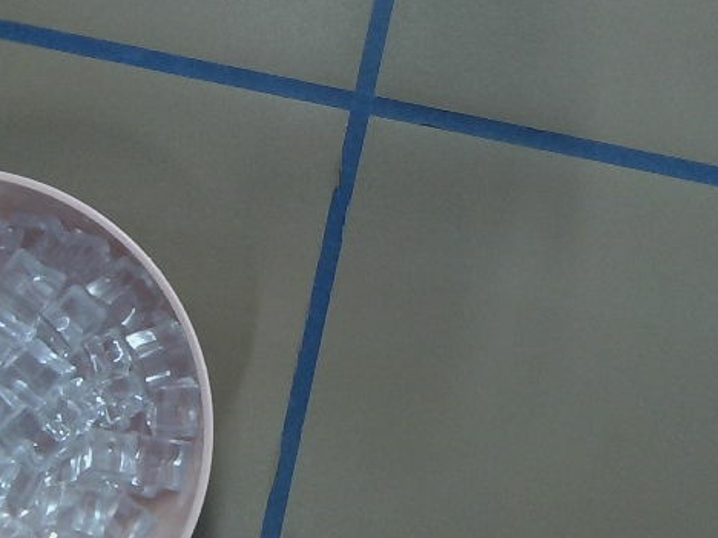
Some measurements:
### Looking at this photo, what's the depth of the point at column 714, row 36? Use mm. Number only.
379

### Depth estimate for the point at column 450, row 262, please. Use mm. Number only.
370

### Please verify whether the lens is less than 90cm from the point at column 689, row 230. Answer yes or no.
Yes.

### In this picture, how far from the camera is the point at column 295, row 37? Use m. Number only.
0.367

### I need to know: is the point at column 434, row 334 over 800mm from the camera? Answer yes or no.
No.

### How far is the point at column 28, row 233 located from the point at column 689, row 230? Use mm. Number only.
325

